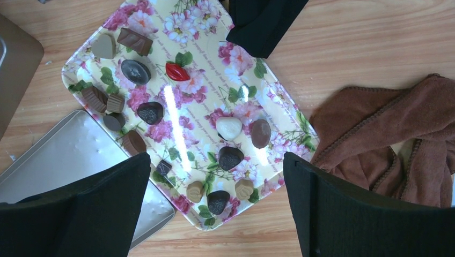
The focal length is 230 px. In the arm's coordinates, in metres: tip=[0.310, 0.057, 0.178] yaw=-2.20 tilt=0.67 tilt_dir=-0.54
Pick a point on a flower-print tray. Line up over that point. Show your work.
Flower-print tray: pixel (234, 88)
Going straight down, the gripper lands at: (228, 120)
Gap right in the image ≈ 0.007 m
Gap up in the image ≈ 0.038 m
Image right, in the arm's axes = (cos(yaw), sin(yaw)) = (cos(-2.20), sin(-2.20)) = (-0.589, -0.808)
Image up, in the arm's axes = (-sin(yaw), cos(yaw)) = (0.808, -0.589)
Move = gap right × image right + gap up × image up = 0.007 × (-0.589, -0.808) + 0.038 × (0.808, -0.589) = (0.027, -0.028) m
New position = tip + move = (0.310, 0.057) + (0.027, -0.028) = (0.337, 0.029) m
Distance to move = √(0.027² + (-0.028)²) = 0.039 m
Lined up before the move (within 0.02 m)? 0.039 ≥ 0.02, so no
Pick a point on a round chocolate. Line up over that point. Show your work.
Round chocolate: pixel (136, 72)
Going straight down, the gripper lands at: (228, 120)
Gap right in the image ≈ -0.110 m
Gap up in the image ≈ 0.058 m
Image right, in the arm's axes = (cos(yaw), sin(yaw)) = (cos(-2.20), sin(-2.20)) = (-0.589, -0.808)
Image up, in the arm's axes = (-sin(yaw), cos(yaw)) = (0.808, -0.589)
Move = gap right × image right + gap up × image up = -0.110 × (-0.589, -0.808) + 0.058 × (0.808, -0.589) = (0.112, 0.055) m
New position = tip + move = (0.310, 0.057) + (0.112, 0.055) = (0.422, 0.112) m
Distance to move = √(0.112² + 0.055²) = 0.125 m
Lined up before the move (within 0.02 m)? 0.125 ≥ 0.02, so no
